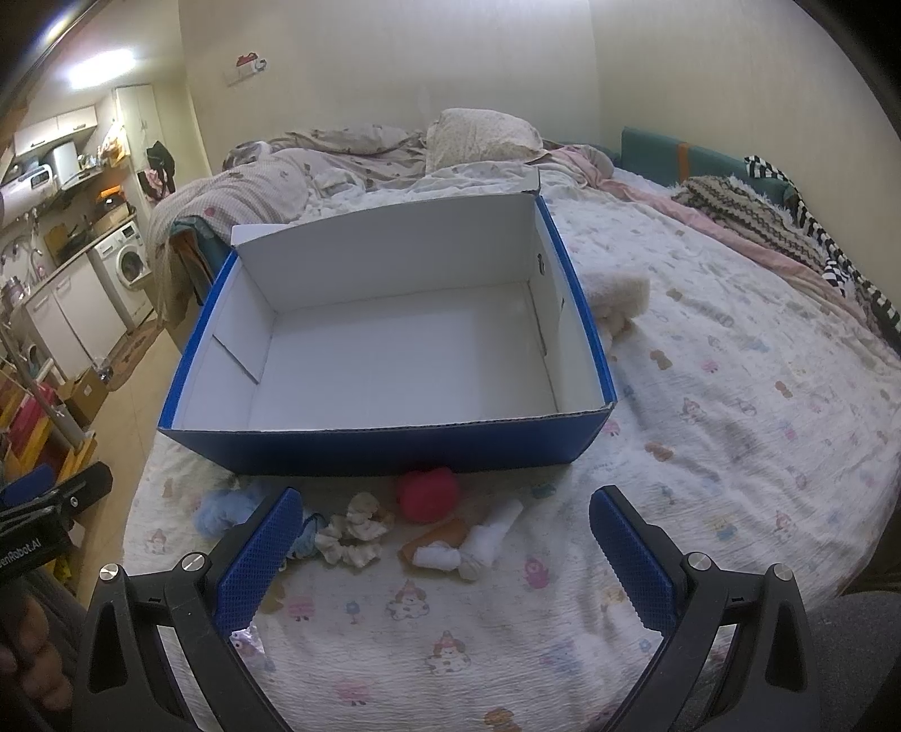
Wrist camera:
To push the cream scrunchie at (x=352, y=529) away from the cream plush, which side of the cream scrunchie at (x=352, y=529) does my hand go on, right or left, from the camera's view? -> Right.
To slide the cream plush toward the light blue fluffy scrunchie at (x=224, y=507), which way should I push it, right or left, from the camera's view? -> Left.
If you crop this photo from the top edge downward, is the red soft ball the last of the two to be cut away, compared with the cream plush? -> Yes.
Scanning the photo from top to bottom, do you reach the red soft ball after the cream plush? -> Yes.
